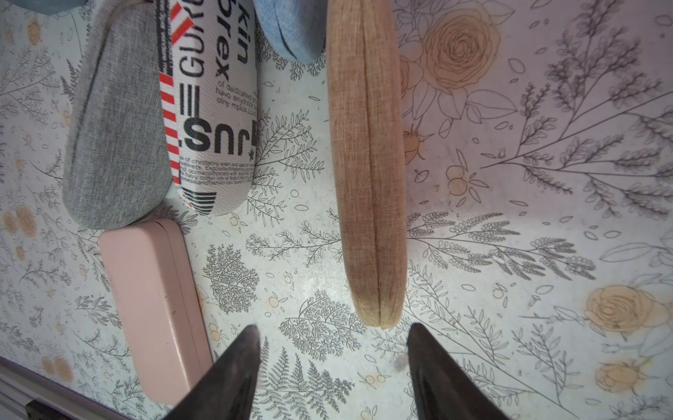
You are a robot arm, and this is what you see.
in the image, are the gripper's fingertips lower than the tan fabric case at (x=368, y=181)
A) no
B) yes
B)
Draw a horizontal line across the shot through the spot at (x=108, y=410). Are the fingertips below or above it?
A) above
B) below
A)
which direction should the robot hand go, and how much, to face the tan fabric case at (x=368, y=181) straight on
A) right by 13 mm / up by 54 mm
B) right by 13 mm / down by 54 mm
A)
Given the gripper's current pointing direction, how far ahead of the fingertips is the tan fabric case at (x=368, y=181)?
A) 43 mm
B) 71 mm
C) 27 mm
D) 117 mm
C)
